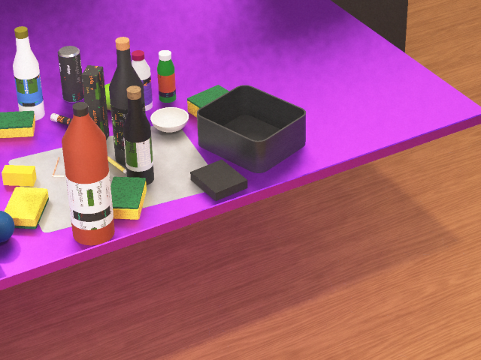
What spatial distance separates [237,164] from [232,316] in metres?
0.659

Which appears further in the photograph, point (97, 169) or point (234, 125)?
point (234, 125)

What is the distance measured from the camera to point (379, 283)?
3.436m

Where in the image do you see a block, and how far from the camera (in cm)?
(19,175), 274.3 cm

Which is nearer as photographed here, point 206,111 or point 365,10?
point 206,111

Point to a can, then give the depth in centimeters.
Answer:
(71, 73), 299.5 centimeters

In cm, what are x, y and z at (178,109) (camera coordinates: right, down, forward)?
(-14.7, -16.7, 296.1)

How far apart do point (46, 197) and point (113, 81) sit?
0.955 feet

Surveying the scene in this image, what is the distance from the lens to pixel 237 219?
12.107ft

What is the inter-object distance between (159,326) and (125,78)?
0.859 m

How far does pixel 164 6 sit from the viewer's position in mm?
3463

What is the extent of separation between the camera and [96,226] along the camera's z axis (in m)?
2.551

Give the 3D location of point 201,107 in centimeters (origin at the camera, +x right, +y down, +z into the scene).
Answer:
(-9.3, -17.1, 294.5)

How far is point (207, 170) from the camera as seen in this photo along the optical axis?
2.753 meters

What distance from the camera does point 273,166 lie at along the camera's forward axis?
110.36 inches

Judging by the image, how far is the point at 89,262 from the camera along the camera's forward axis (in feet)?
11.593

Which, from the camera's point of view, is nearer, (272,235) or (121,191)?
(121,191)

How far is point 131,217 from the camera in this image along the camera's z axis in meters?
2.642

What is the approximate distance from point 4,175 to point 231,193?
50.1cm
